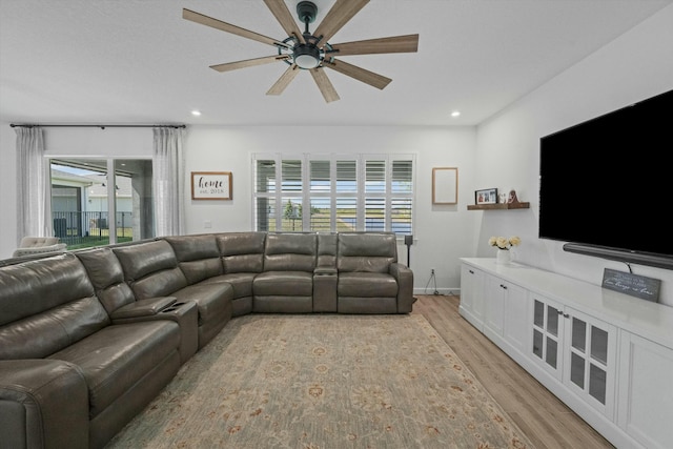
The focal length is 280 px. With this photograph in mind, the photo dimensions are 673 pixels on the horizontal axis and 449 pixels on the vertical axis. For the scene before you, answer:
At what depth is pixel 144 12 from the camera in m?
2.03

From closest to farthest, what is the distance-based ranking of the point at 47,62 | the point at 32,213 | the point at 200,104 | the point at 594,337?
the point at 594,337, the point at 47,62, the point at 200,104, the point at 32,213

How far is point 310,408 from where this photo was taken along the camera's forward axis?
1905 millimetres

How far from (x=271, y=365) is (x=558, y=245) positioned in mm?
3024

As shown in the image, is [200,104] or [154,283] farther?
[200,104]

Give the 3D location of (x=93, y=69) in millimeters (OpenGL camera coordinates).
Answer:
(-2509, 1593, -2840)

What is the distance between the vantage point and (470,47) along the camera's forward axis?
2398 millimetres

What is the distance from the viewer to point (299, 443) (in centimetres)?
162

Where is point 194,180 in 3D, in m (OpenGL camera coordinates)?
(-2.41, 0.75, -4.65)

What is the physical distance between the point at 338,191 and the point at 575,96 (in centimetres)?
315

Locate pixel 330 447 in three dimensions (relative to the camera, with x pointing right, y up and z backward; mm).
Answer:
(-33, -1288, -1592)

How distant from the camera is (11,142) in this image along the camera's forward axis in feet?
14.8

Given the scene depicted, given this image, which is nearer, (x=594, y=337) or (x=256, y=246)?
(x=594, y=337)

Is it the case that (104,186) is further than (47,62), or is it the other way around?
(104,186)

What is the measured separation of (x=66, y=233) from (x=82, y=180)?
0.96 meters

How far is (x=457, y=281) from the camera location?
467 centimetres

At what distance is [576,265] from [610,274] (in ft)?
1.23

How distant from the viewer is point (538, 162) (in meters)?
3.14

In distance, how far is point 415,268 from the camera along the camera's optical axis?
4.71 meters

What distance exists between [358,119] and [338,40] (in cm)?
196

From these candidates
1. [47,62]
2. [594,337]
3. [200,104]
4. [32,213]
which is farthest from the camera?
[32,213]

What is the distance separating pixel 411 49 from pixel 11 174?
253 inches

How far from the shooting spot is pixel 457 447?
5.24 ft
